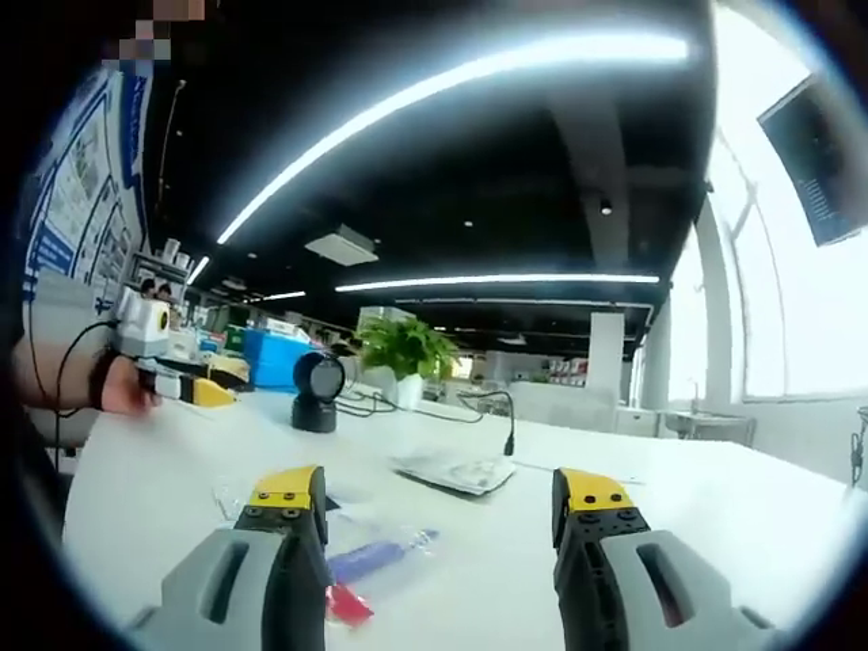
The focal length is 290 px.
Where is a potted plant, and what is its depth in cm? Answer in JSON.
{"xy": [404, 346], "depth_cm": 92.4}
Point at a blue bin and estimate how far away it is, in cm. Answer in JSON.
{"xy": [273, 356], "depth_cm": 65.0}
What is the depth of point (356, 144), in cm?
219.4
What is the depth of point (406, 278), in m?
4.767
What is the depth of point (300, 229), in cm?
378.6
